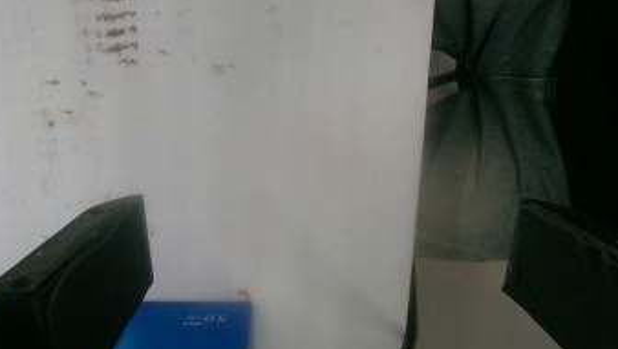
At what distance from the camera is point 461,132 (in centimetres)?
46.6

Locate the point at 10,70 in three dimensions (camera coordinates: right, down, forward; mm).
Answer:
(-225, -78, 286)

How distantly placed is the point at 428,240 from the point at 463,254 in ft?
0.191

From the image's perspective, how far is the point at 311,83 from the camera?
310mm

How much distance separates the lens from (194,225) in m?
0.323

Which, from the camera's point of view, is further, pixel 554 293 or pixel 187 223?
pixel 187 223

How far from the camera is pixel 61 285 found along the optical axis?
0.062m

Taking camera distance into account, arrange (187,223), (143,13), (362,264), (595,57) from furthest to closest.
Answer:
1. (595,57)
2. (362,264)
3. (187,223)
4. (143,13)

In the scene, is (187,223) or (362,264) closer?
(187,223)

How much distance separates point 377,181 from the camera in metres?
0.330

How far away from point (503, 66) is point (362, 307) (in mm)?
305

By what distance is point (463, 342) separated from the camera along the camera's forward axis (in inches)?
45.85

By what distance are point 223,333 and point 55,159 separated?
19.0 cm

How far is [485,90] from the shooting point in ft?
1.561

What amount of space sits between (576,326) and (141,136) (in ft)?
0.977

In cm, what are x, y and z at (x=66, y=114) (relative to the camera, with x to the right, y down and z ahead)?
(-18.7, -4.7, 29.6)

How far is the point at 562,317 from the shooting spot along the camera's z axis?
0.265 ft

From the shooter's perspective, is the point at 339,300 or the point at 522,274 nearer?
the point at 522,274

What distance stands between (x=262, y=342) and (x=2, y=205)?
24.5 cm

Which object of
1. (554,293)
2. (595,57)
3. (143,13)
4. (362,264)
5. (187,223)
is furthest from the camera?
(595,57)

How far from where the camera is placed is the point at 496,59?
17.84 inches

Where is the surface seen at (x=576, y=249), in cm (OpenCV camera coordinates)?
(5.1, 1.4, 7.7)

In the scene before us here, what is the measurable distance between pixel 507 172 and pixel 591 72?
0.391 ft
